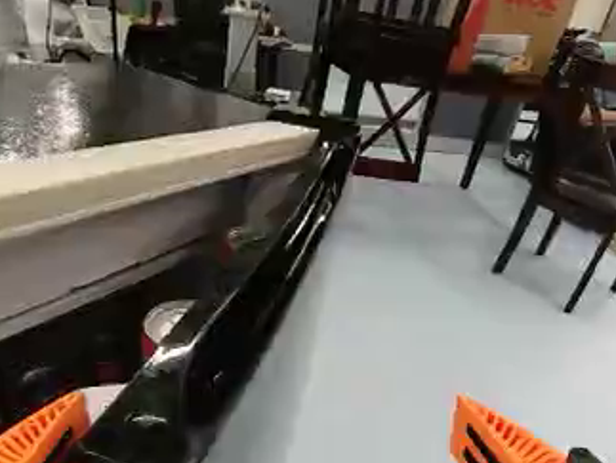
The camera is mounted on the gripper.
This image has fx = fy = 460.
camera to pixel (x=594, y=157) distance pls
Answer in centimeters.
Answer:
189.9 cm.
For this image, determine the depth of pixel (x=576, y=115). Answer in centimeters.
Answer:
193.1 cm.
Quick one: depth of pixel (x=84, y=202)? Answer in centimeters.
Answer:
29.9 cm.
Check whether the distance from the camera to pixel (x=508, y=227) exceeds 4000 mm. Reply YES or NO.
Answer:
NO.
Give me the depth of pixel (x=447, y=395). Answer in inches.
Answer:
51.7 in.
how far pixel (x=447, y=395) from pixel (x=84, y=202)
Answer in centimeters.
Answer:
126.5 cm.
